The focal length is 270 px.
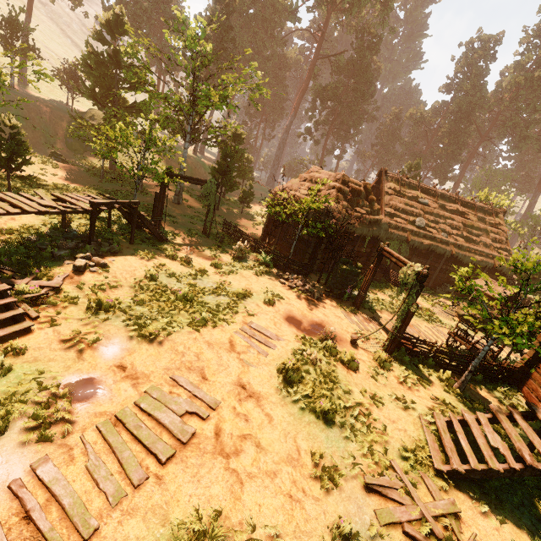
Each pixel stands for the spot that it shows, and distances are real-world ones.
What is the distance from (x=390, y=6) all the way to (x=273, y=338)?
182ft

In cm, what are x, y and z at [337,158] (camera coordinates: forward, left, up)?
(5500, -1366, 2277)

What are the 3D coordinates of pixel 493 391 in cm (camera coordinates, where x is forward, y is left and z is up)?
(1052, -867, -472)

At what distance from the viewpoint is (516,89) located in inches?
1892

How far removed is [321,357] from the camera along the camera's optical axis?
8.92 m

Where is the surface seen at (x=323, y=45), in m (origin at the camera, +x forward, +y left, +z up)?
(60.25, -11.77, 50.18)

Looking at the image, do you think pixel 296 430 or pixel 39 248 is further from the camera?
pixel 39 248

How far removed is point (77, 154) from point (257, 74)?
21465 mm

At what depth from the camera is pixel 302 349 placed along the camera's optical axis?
29.6 feet

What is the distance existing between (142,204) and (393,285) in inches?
769

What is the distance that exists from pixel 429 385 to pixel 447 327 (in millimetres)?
7586

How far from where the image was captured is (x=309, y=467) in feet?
18.9

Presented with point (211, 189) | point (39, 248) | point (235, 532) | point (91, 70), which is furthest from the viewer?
point (91, 70)

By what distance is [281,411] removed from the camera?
268 inches

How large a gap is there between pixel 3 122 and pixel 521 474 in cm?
2137

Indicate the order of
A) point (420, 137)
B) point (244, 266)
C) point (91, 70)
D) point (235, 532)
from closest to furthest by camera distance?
1. point (235, 532)
2. point (244, 266)
3. point (91, 70)
4. point (420, 137)

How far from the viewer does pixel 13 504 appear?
3947 millimetres

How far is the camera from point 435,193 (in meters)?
23.8

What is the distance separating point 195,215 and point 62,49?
8738 centimetres

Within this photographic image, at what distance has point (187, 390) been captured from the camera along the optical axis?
6551mm

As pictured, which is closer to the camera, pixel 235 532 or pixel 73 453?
pixel 235 532

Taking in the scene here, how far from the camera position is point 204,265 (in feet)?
45.6

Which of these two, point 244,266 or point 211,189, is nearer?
point 244,266
